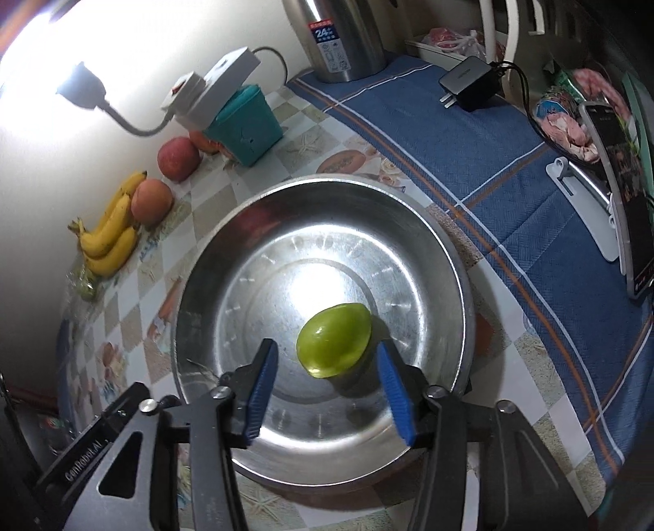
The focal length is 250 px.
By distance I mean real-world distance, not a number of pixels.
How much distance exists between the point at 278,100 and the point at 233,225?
283 millimetres

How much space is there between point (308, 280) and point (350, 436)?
0.12 m

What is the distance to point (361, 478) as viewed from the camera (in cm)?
10.9

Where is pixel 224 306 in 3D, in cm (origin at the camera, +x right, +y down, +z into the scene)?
(-9.4, 2.3, 21.9)

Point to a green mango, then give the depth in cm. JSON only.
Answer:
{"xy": [334, 341], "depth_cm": 14.0}

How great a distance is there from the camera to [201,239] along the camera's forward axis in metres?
0.27

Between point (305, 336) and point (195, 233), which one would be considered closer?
point (305, 336)

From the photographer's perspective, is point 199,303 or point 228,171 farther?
point 228,171

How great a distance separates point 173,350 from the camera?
7.32 inches

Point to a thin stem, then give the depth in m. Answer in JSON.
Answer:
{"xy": [200, 365], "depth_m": 0.192}

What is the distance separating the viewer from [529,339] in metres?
0.13

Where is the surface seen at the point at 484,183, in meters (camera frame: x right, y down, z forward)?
(0.139, -0.086, 0.175)

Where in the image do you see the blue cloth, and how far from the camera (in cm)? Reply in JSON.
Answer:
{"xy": [510, 163], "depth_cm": 17.1}

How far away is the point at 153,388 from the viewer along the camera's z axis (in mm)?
224

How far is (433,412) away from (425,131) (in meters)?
0.26

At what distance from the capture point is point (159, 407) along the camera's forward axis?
6.3 centimetres

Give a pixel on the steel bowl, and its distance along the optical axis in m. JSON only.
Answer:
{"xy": [442, 253], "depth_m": 0.141}

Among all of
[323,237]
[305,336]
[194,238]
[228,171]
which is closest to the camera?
[305,336]

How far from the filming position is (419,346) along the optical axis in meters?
0.15

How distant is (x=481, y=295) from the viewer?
0.15 meters

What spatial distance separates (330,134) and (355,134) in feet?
0.10

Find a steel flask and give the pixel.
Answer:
(343, 36)
